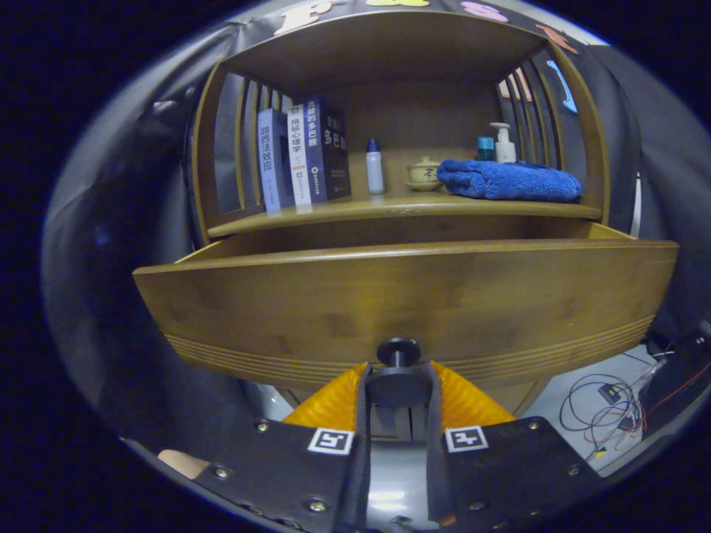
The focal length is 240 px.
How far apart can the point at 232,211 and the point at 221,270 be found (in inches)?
10.02

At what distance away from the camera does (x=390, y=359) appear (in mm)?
136

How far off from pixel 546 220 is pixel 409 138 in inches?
15.27

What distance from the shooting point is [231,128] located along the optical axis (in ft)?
1.749

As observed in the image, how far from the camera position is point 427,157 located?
1.410 ft

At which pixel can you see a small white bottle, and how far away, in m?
(375, 166), 0.449 m

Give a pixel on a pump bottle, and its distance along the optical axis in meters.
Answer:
(504, 142), 0.371 meters

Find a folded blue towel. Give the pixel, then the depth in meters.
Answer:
(507, 180), 0.218 meters

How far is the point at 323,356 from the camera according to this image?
0.517ft

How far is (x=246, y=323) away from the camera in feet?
0.543

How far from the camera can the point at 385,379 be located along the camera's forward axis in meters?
0.108

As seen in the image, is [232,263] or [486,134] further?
[486,134]

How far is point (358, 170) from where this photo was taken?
554 millimetres

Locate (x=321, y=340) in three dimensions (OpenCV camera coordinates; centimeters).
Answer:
(-2.4, 5.5, 15.3)

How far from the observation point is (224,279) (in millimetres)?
158

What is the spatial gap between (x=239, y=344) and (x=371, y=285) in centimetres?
13.2

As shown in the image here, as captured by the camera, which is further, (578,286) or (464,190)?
(464,190)

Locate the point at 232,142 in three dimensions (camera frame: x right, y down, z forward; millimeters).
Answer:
(-384, -410, 549)

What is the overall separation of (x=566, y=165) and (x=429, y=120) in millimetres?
350

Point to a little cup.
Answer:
[424,173]

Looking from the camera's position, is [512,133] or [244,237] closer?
[244,237]
